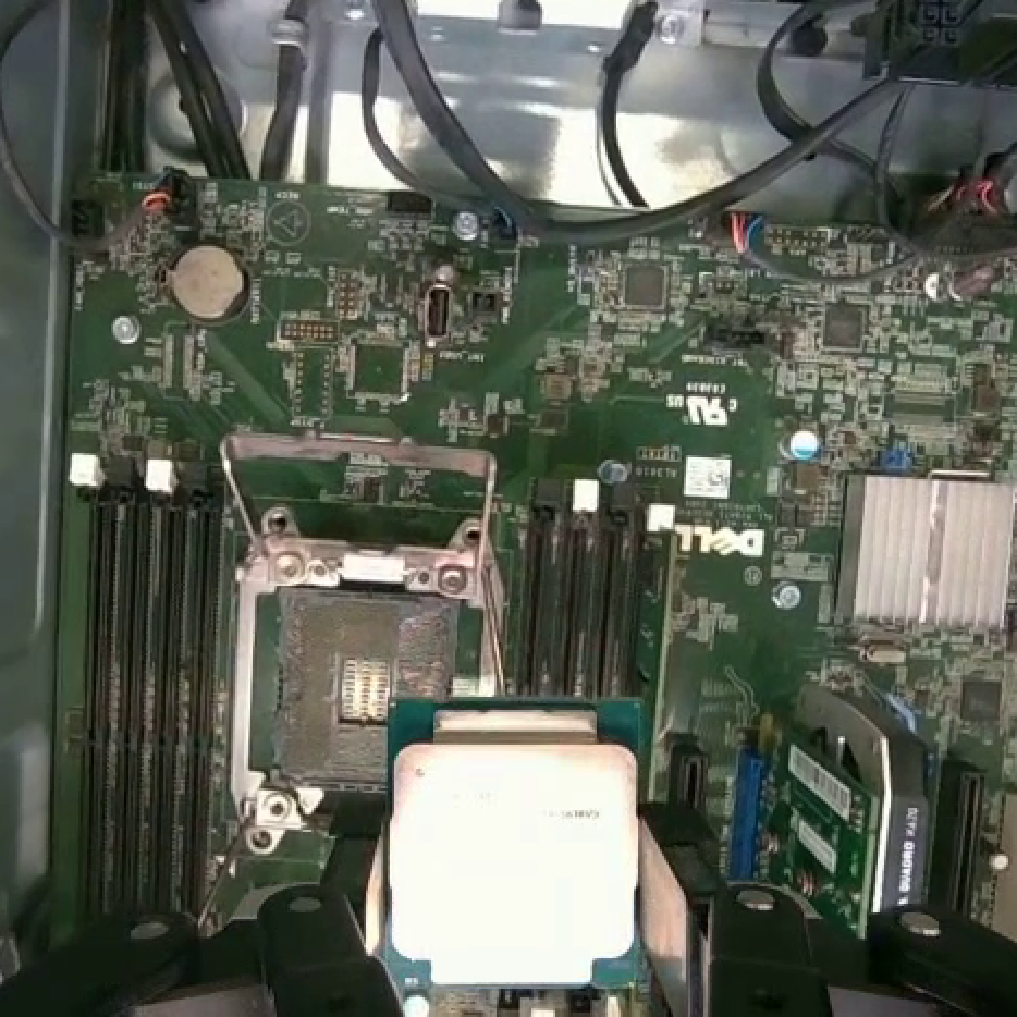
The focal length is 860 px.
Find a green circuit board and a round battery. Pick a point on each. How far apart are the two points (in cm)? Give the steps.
Green circuit board: pixel (643, 362), depth: about 24.9 cm
Round battery: pixel (207, 282), depth: about 24.0 cm
Offset across the image: about 12.5 cm
Depth offset = 24.9 - 24.0 = 0.9 cm
Total distance = sqrt(offset across the image^2 + depth offset^2) = sqrt(12.5^2 + 0.9^2) = 12.5 cm
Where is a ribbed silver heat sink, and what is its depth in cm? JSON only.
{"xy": [926, 547], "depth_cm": 24.2}
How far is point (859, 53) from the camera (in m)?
0.26
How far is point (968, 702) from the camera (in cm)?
25.5
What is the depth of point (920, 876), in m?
0.19
